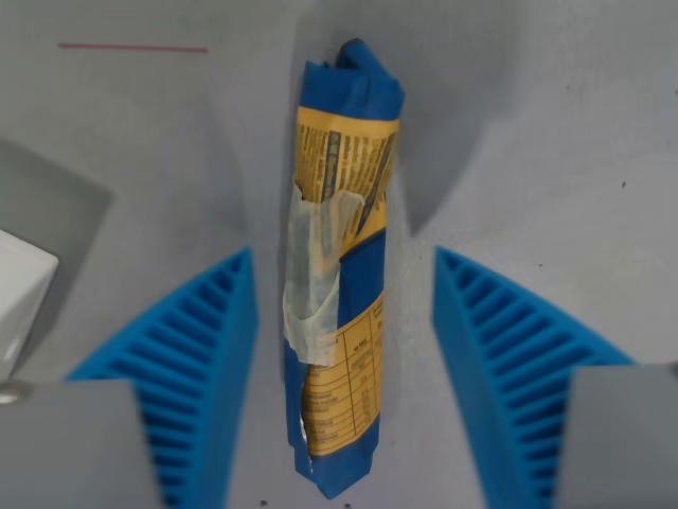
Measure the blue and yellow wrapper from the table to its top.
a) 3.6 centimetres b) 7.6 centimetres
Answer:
a
